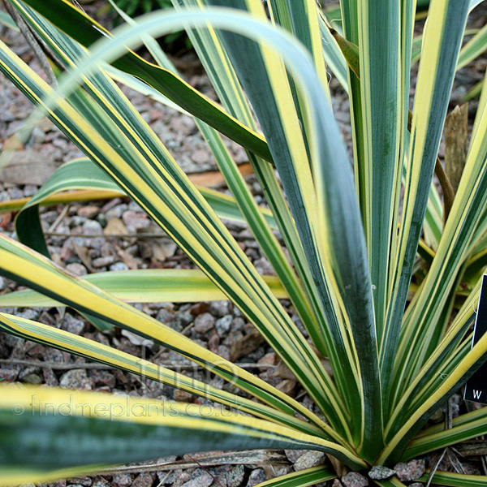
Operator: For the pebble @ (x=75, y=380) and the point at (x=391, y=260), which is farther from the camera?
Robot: the pebble @ (x=75, y=380)
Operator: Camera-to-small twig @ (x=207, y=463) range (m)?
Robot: 0.543m
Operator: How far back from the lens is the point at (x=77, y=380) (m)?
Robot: 0.612m
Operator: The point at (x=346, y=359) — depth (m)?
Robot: 0.474m
